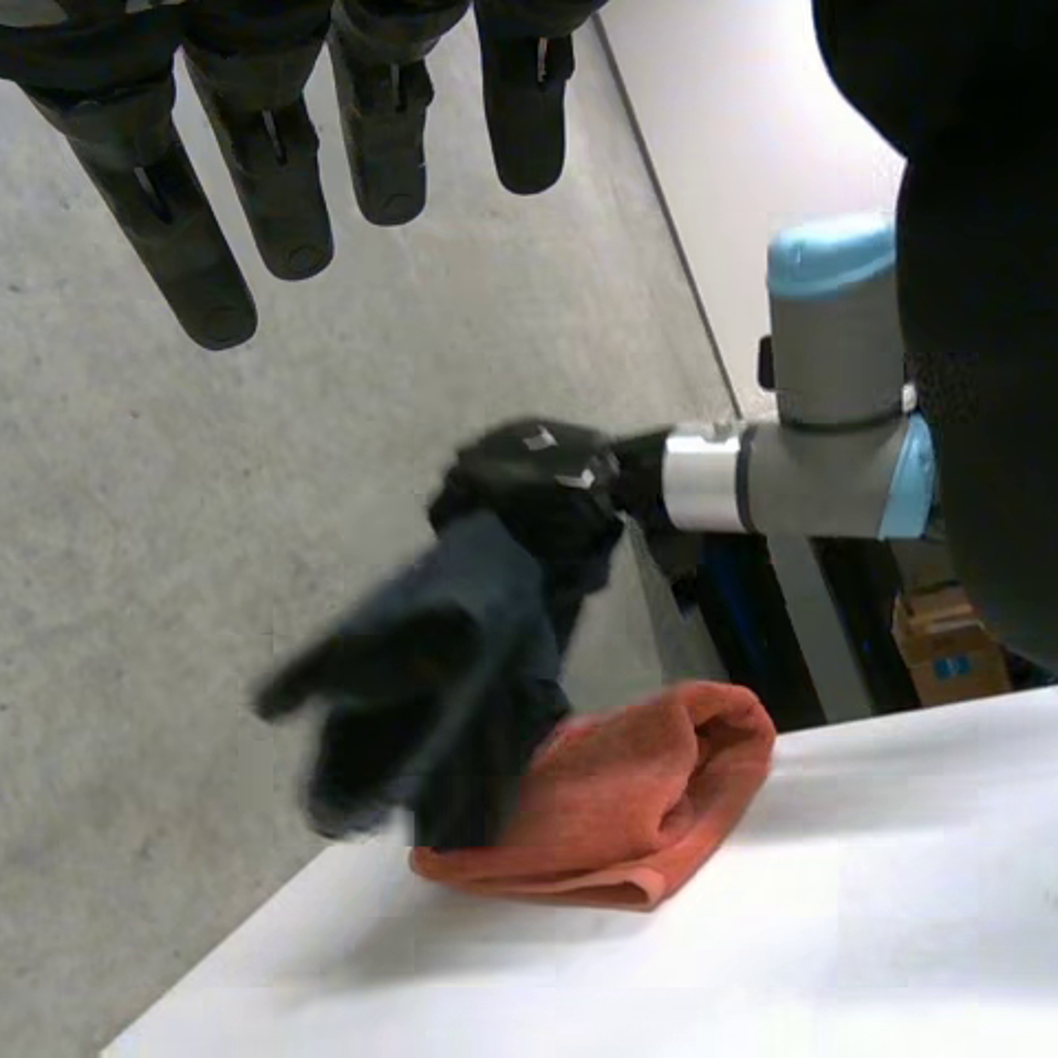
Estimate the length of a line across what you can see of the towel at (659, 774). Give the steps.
True size ≈ 22.1 cm
Edge pixels: (515, 895), (752, 697)
Size in the image = √((752 - 515)² + (895 - 697)²) = 309 px
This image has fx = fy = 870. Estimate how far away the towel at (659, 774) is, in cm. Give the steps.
Depth = focal length × true size / size in the image = 870 × 22.1 / 309 = 62.2 cm
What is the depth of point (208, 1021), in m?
0.615
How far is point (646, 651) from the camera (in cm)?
168.1
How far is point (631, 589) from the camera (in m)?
1.698
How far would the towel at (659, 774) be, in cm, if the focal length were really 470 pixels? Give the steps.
Depth = focal length × true size / size in the image = 470 × 22.1 / 309 = 33.6 cm
